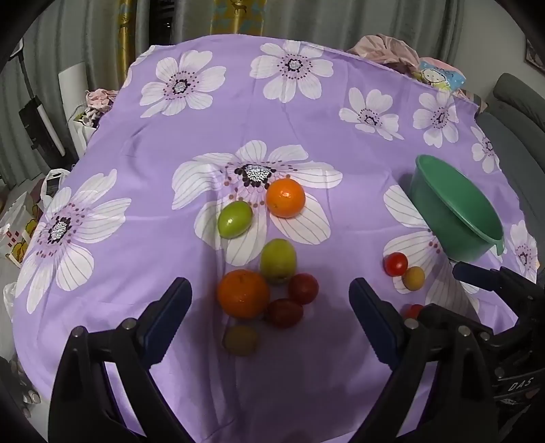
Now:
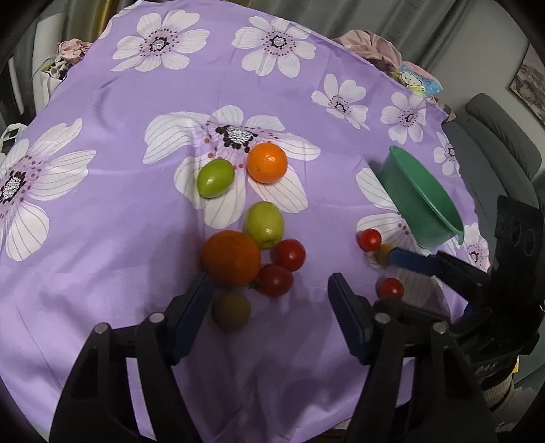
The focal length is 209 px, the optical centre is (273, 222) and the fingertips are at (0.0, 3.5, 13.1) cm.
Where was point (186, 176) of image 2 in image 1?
[205, 221]
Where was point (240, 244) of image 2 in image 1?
[246, 283]
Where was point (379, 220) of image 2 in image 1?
[408, 240]
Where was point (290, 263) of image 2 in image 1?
[302, 296]
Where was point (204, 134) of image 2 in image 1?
[223, 178]
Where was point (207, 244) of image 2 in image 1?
[220, 283]
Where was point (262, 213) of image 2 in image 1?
[273, 251]
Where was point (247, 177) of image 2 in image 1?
[268, 213]
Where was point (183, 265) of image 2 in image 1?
[202, 300]
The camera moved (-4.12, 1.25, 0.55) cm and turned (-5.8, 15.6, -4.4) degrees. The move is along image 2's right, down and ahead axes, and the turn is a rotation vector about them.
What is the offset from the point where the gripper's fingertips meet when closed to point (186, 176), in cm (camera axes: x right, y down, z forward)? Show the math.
Same point in image 1: (205, 221)
Lens distortion: too large to triangulate
Estimated depth ≈ 16.4 cm
Right of the camera ≈ -7.4 cm
Down from the camera ≈ -3.9 cm
Offset = (right, down, depth) − fingertips = (-7.4, -3.9, 16.4) − (0.0, 3.5, 13.1) = (-7.4, -7.4, 3.3) cm
Between the fingers? no
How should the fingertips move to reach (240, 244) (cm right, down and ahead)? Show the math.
Same point in image 1: (246, 283)
Lens distortion: small
With the camera's turn undone = (246, 283) rotated by (5.8, -15.6, 4.4) degrees = (182, 260)
Parallax in x = 182 − 240 = -58 px
Pixels from centre = 182 − 273 = -91 px
Depth = (focal length × move right − pixels from centre × move ahead) ÷ parallax = (209 × (-4.12) − (-91) × 0.55) ÷ (-58) = (-861.08 − (-50.05)) ÷ (-58) = -811.03 ÷ (-58) = 14.0 cm
Right of the camera = (x − centre x) × depth ÷ focal length = (240 − 273) × 14.0 ÷ 209 = -2.2 cm
Down from the camera = (y − centre y) × depth ÷ focal length = (244 − 222) × 14.0 ÷ 209 = 1.5 cm
Offset = (right, down, depth) − fingertips = (-2.2, 1.5, 14.0) − (0.0, 3.5, 13.1) = (-2.2, -2.0, 0.9) cm
Between the fingers? maybe
